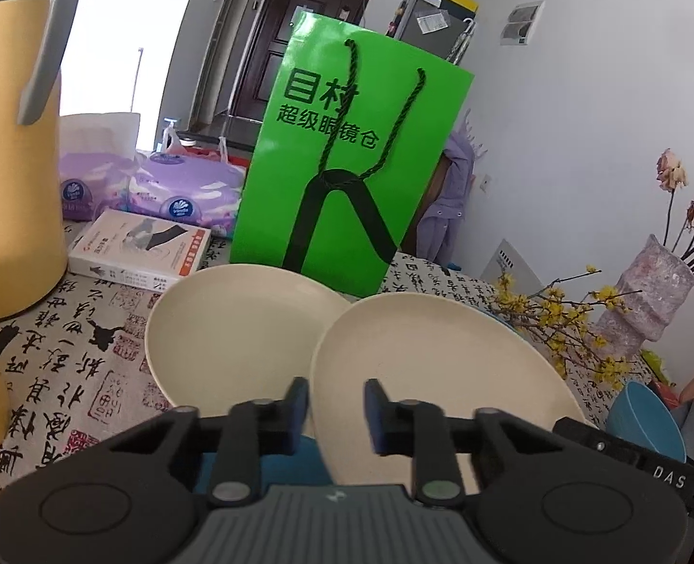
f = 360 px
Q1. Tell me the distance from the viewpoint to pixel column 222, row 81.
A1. ~10.6 ft

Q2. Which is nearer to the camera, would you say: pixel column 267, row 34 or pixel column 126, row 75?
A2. pixel column 126, row 75

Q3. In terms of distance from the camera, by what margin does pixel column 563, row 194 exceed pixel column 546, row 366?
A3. ~3.1 ft

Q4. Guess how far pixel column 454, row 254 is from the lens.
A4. ~6.3 ft

